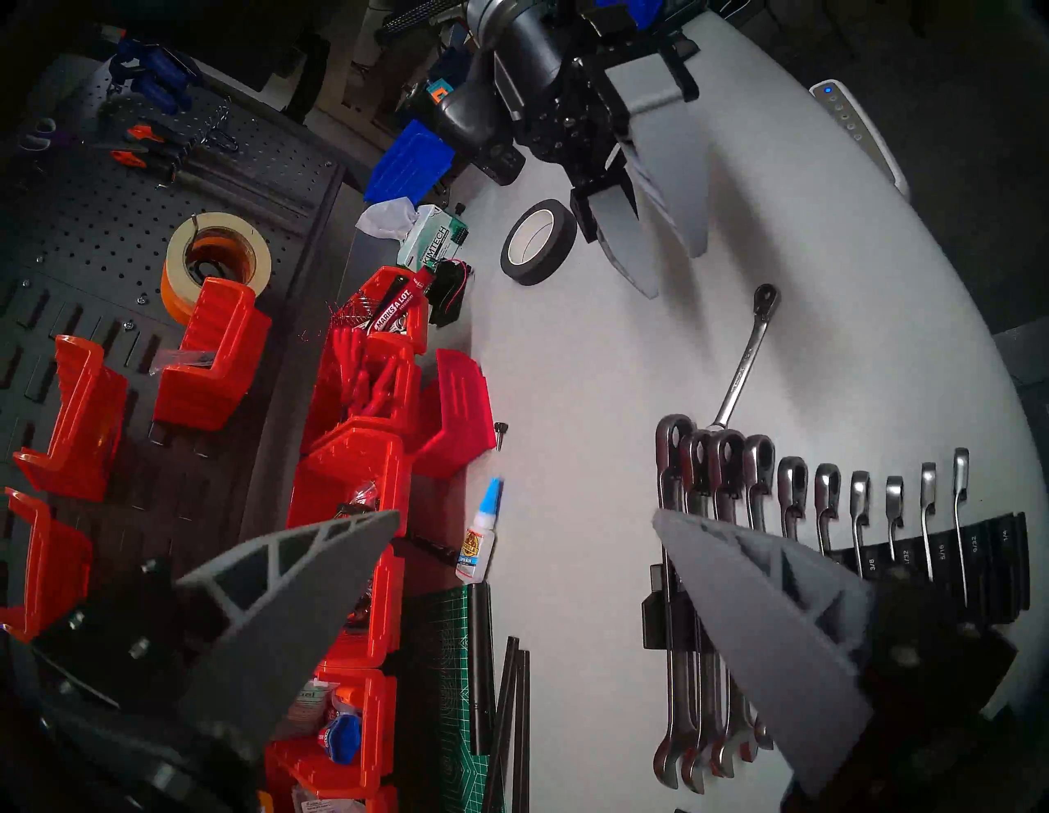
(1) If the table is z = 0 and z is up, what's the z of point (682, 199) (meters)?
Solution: It's 0.17 m up.
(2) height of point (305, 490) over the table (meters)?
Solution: It's 0.15 m up.
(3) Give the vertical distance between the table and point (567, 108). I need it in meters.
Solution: Its height is 0.20 m.
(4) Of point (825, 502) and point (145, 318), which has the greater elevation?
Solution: It's point (145, 318).
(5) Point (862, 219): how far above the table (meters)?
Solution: Its height is 0.00 m.
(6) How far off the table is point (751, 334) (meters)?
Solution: Its height is 0.00 m.
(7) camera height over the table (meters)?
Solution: The camera is at 0.29 m.
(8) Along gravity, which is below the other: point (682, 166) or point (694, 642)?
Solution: Point (694, 642) is lower.
